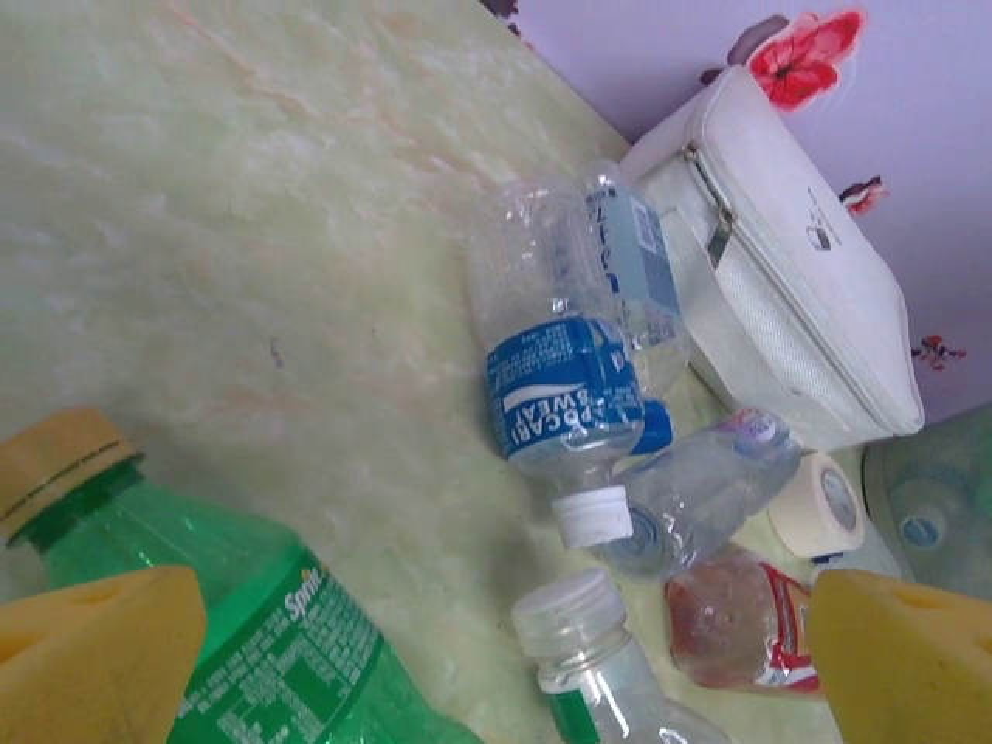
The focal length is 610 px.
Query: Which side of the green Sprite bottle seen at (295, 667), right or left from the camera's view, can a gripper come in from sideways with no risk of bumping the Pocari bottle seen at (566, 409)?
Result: left
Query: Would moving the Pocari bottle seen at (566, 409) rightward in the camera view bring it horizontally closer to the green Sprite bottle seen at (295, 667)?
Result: no
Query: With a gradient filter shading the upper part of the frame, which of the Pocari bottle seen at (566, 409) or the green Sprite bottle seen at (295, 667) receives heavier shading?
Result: the Pocari bottle
